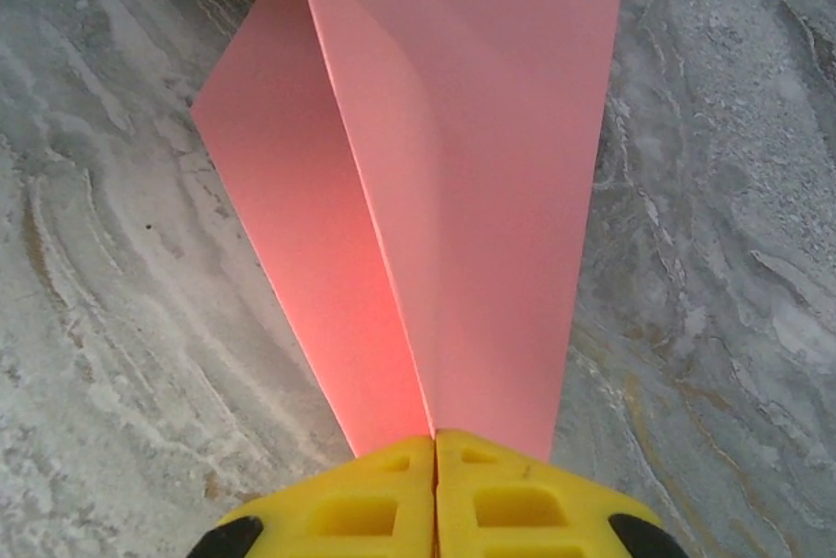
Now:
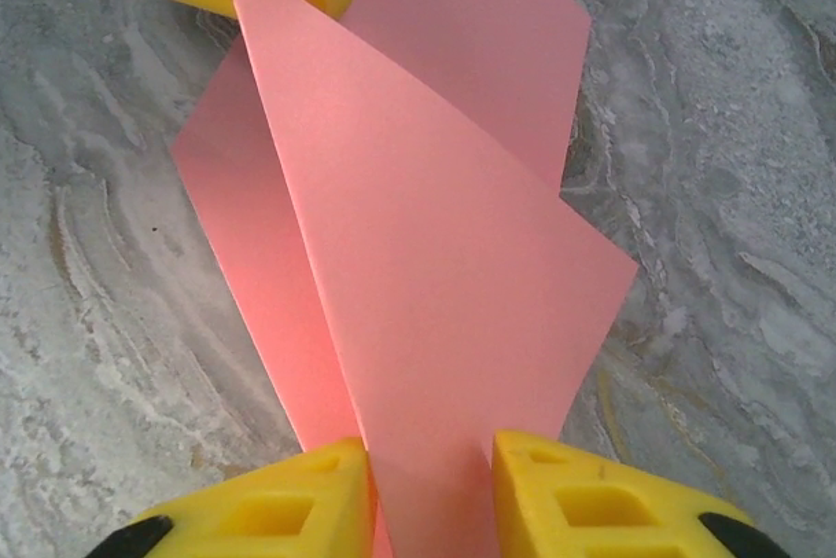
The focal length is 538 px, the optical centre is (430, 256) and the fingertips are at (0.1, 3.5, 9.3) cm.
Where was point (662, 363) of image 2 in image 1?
[685, 365]
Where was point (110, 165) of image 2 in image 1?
[93, 152]
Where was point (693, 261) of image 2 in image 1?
[709, 260]
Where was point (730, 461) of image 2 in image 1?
[753, 462]
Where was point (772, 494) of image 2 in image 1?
[791, 493]
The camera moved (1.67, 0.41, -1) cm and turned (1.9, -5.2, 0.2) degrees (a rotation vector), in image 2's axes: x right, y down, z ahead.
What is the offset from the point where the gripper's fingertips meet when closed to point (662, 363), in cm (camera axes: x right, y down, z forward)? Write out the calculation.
Match in image 1: (685, 365)
Lens distortion: small
Corrected for the turn = (685, 365) rotated by (-1.9, 5.2, -0.2) degrees = (750, 389)
Shift in x = 750 - 662 = 88 px
Pixels from centre = 750 - 430 = 320 px
Depth = (focal length · move right - pixels from centre · move ahead) / shift = (538 · 1.67 - 320 · (-1)) / 88 = (898.46 - (-320)) / 88 = 1218.46 / 88 = 13.8 cm
Right of the camera = (x - centre x) · depth / focal length = (662 - 430) · 13.8 / 538 = 6.0 cm
Down from the camera = (y - centre y) · depth / focal length = (363 - 256) · 13.8 / 538 = 2.7 cm
Offset = (right, down, depth) - fingertips = (6.0, 2.7, 13.8) - (0.1, 3.5, 9.3) = (5.9, -0.8, 4.5) cm
Between the fingers? no
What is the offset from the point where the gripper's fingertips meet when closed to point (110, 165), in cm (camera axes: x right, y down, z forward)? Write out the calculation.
Match in image 1: (93, 152)
Lens distortion: small
Corrected for the turn = (93, 152) rotated by (-1.9, 5.2, -0.2) degrees = (159, 176)
Shift in x = 159 - 110 = 49 px
Pixels from centre = 159 - 430 = -271 px
Depth = (focal length · move right - pixels from centre · move ahead) / shift = (538 · 1.67 - (-271) · (-1)) / 49 = (898.46 - 271) / 49 = 627.46 / 49 = 12.8 cm
Right of the camera = (x - centre x) · depth / focal length = (110 - 430) · 12.8 / 538 = -7.6 cm
Down from the camera = (y - centre y) · depth / focal length = (165 - 256) · 12.8 / 538 = -2.2 cm
Offset = (right, down, depth) - fingertips = (-7.6, -2.2, 12.8) - (0.1, 3.5, 9.3) = (-7.7, -5.7, 3.5) cm
Between the fingers? no
